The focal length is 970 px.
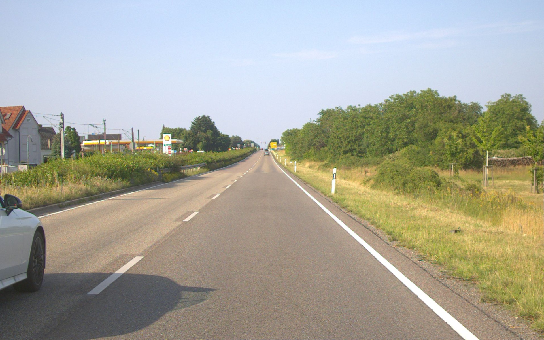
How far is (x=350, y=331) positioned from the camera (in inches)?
336

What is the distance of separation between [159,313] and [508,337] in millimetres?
3330

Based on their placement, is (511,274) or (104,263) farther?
(104,263)

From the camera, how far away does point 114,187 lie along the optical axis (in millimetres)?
36564

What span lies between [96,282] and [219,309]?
263cm

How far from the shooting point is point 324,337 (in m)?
8.30

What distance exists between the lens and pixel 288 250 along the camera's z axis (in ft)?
51.8

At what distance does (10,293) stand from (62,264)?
4205 mm

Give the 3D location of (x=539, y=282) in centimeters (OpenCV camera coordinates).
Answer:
(330, 141, 1190)

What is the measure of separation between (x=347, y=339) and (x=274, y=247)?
323 inches

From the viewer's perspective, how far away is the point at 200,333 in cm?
840

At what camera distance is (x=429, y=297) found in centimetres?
1074

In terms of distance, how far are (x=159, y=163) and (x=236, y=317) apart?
45.9 metres

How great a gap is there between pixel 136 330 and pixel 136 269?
472 cm

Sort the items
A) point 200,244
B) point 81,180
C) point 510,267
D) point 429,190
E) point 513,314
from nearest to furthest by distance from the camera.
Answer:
point 513,314 → point 510,267 → point 200,244 → point 81,180 → point 429,190

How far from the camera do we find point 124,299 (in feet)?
34.3

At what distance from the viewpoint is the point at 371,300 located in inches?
414

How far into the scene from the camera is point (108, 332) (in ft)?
27.8

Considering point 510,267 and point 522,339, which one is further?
point 510,267

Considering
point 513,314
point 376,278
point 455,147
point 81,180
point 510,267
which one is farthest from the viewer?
point 455,147

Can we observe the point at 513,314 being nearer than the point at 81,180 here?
Yes

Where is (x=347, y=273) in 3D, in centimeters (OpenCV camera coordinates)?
(101, 140, 1273)

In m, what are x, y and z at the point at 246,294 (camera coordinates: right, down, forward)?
(-0.26, 1.42, 10.86)
